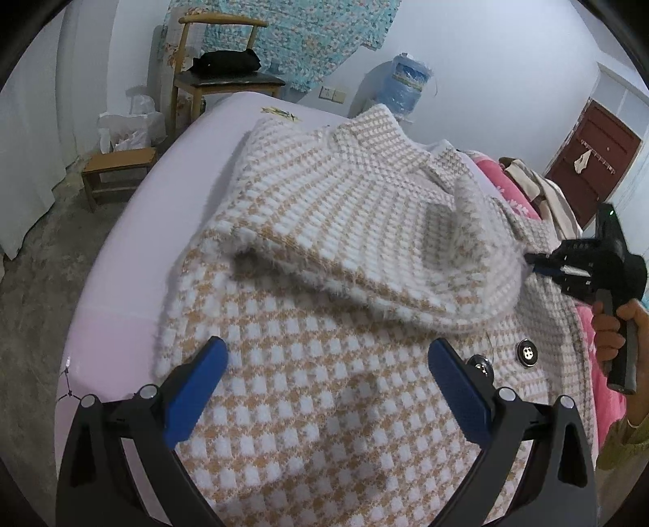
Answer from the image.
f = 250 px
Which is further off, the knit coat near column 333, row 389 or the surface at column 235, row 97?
surface at column 235, row 97
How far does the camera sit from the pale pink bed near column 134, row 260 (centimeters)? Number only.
12.3
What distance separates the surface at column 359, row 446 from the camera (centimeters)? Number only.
9.8
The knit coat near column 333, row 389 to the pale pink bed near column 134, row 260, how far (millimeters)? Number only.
140
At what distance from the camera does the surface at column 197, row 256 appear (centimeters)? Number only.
11.5
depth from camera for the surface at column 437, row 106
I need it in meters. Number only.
1.277
